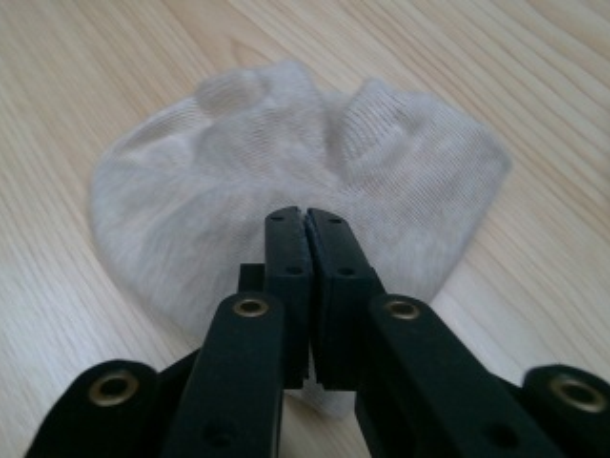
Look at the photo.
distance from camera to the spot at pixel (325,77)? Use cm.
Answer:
14.7 centimetres.
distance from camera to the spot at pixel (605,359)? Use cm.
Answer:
11.6 centimetres.
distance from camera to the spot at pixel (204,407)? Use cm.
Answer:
4.8 centimetres.
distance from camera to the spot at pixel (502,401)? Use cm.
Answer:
5.1 centimetres.
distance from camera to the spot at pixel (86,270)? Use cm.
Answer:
10.9 centimetres.
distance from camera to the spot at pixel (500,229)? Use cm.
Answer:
12.9 centimetres.
